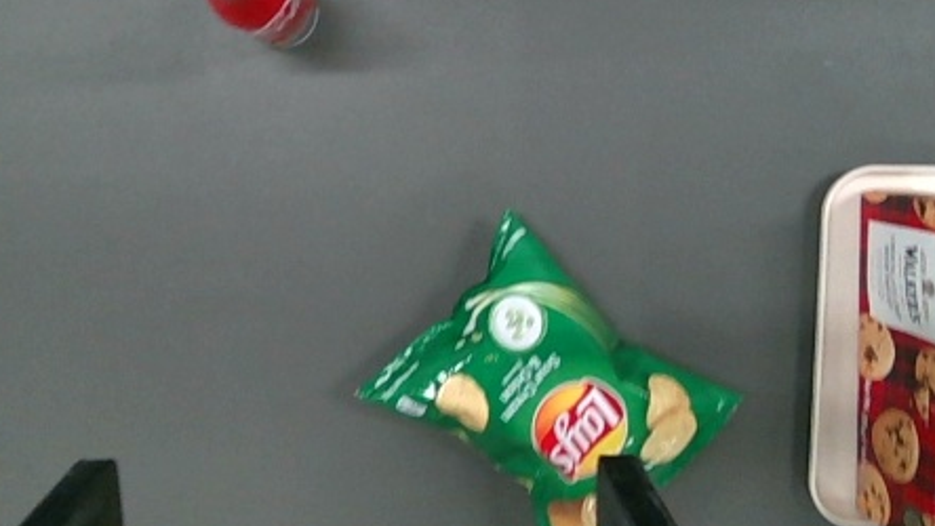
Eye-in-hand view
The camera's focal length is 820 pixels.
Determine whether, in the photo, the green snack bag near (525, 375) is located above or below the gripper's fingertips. above
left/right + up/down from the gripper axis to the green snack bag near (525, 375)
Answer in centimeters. 8.6 cm to the right, 11.8 cm down
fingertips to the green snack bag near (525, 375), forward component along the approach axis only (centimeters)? approximately 34.1 cm
